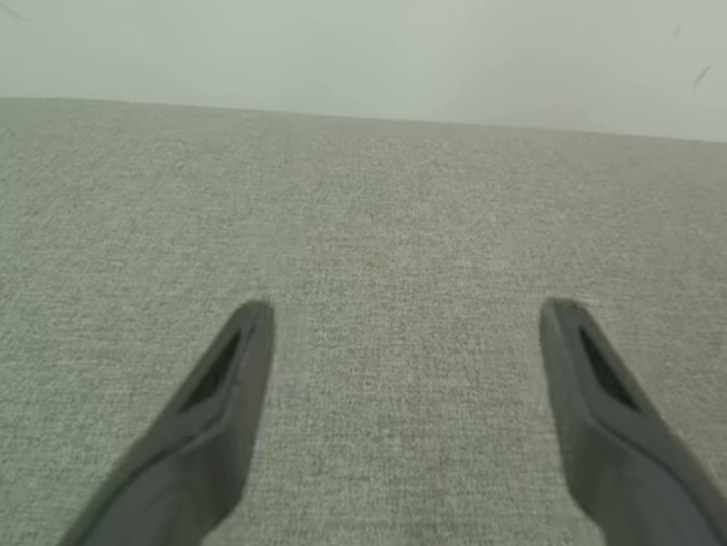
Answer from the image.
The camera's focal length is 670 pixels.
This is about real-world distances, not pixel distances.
how far between point column 249, row 186 and point column 715, row 537
25.3 centimeters
From this vantage point, how far off is point column 88, row 421?
18.1 centimeters
What distance separates point column 715, row 537 from the camera?
6.3 centimeters
Assess if point column 50, row 85 is at a larger distance from the camera than point column 249, row 186. True or false?
True
Of point column 483, row 238 and point column 304, row 36, which has the smaller depth?
Point column 483, row 238
How far into the scene is point column 175, row 263, counting from the camera?
24.0 centimeters
